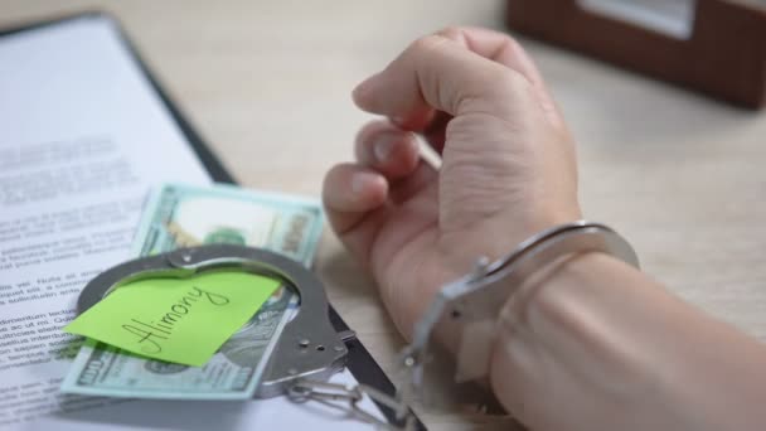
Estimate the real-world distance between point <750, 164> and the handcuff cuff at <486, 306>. 24.3 centimeters
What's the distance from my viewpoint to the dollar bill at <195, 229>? 62.7 centimeters
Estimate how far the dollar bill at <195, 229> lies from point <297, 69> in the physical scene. 19.6 centimeters
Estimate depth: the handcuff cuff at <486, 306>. 51.3 centimeters
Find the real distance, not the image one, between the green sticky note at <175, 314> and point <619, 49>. 32.8 centimeters
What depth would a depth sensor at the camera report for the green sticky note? 55.3 centimeters
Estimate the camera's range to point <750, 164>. 70.5 centimeters
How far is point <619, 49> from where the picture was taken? 78.1 centimeters
